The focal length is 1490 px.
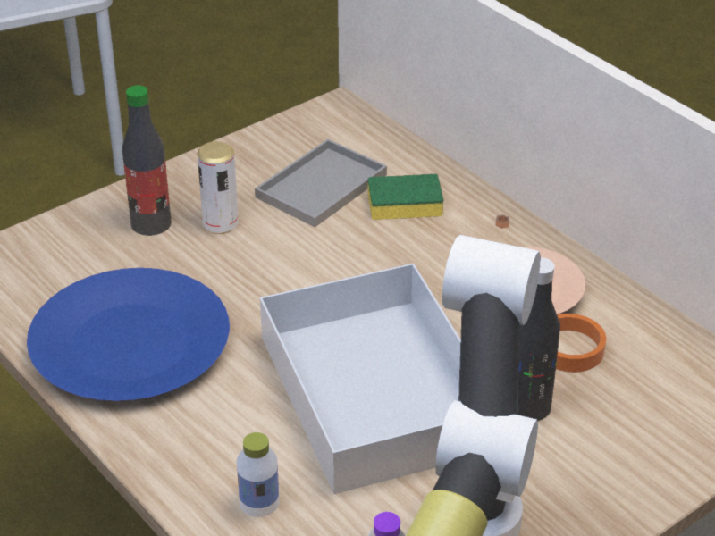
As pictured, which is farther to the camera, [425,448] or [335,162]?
[335,162]

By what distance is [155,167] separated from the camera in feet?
7.001

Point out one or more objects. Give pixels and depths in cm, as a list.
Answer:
- bottle (145, 168): 212.7 cm

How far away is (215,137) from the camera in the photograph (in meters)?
3.604

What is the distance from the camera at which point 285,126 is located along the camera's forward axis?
2429 millimetres

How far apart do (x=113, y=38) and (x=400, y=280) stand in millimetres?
2145

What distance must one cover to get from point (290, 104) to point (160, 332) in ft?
5.784

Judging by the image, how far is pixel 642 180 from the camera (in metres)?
2.023

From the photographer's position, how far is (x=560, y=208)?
2.188 m

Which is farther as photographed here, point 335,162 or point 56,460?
point 56,460

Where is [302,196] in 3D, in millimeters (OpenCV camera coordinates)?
(-84, -109, 2274)

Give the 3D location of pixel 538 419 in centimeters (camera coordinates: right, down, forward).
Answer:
(23.0, 19.2, 189.8)

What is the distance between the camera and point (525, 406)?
188.3 cm

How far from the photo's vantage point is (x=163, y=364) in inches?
77.81

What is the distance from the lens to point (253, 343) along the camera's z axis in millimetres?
2016

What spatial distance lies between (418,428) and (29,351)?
20.60 inches

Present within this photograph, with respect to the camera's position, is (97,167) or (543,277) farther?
(97,167)

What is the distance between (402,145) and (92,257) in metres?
0.540
